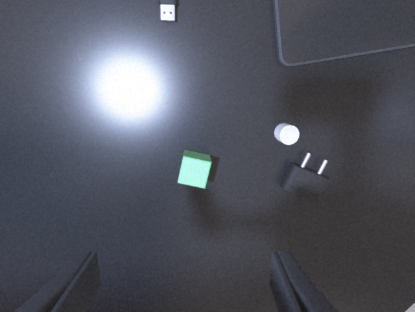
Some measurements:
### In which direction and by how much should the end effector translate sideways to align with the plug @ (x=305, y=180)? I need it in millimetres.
105 mm right

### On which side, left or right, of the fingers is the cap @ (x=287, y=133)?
right

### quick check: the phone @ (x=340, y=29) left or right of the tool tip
right

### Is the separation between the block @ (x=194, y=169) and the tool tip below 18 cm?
yes

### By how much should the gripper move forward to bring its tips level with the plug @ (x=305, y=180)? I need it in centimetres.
13.4 cm

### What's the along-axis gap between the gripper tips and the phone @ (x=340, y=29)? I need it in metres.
0.145 m

